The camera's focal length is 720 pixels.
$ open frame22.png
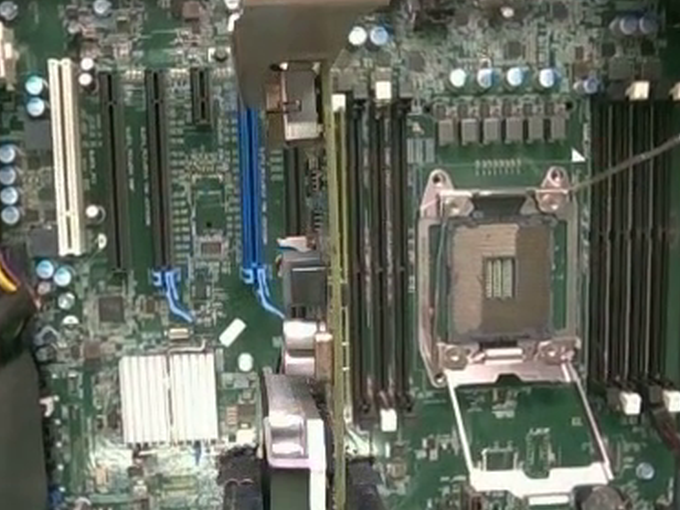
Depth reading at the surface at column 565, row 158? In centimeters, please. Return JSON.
{"answer_cm": 35.2}

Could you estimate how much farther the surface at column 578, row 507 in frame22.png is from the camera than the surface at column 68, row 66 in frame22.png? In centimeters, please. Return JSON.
{"answer_cm": 6.7}

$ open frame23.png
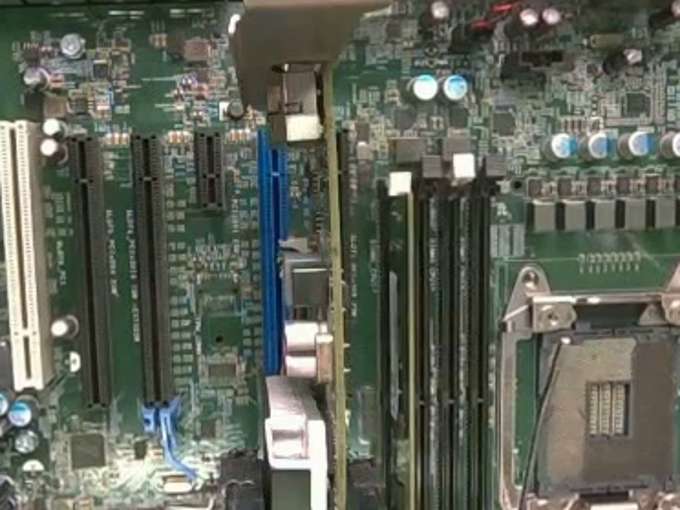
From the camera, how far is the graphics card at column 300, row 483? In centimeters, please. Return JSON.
{"answer_cm": 13.1}

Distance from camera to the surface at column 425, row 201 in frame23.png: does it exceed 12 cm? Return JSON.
{"answer": true}

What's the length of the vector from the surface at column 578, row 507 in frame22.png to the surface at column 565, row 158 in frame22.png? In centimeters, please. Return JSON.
{"answer_cm": 17.1}

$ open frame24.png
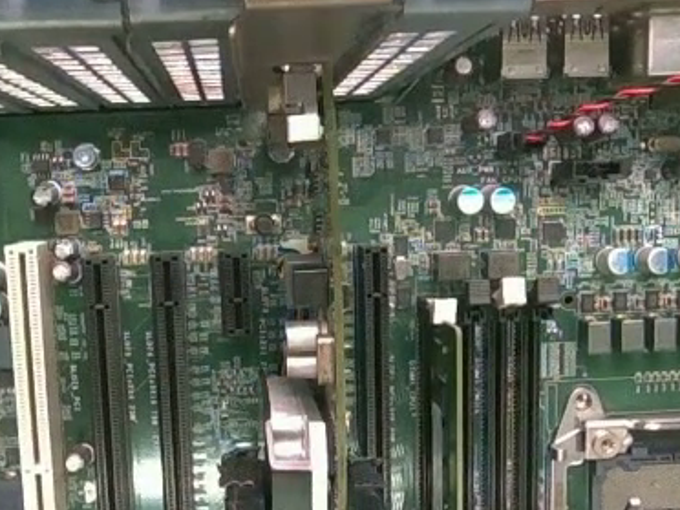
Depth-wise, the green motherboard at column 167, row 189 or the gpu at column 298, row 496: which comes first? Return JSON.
{"answer": "gpu"}

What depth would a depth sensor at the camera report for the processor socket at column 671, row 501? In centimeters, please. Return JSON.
{"answer_cm": 24.3}

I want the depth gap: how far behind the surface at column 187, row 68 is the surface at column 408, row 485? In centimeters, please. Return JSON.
{"answer_cm": 8.3}

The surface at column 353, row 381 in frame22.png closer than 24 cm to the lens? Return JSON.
{"answer": false}

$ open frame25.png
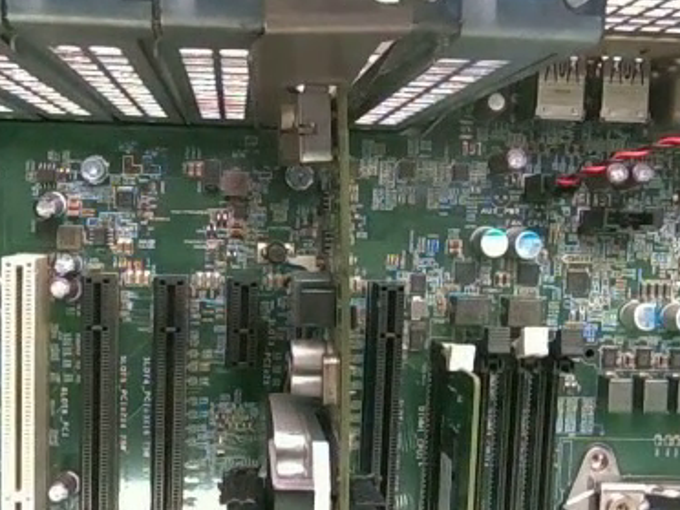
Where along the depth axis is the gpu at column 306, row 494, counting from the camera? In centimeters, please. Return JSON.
{"answer_cm": 12.6}

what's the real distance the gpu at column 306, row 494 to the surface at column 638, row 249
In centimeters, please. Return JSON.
{"answer_cm": 14.2}

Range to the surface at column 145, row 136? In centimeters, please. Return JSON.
{"answer_cm": 20.2}

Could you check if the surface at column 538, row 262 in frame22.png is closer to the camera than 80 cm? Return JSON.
{"answer": true}

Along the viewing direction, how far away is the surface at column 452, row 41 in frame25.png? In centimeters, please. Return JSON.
{"answer_cm": 10.6}

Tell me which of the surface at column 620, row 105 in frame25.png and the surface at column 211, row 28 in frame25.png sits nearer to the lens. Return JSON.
{"answer": "surface at column 211, row 28 in frame25.png"}

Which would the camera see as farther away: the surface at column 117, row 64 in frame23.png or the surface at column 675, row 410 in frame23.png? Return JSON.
{"answer": "surface at column 675, row 410 in frame23.png"}

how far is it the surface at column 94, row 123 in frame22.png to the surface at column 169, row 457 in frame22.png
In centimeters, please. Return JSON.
{"answer_cm": 16.1}

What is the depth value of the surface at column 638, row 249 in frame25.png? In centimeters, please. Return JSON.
{"answer_cm": 22.4}

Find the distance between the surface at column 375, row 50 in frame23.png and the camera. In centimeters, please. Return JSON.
{"answer_cm": 24.2}

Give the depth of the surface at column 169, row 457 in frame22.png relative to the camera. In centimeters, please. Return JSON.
{"answer_cm": 33.5}

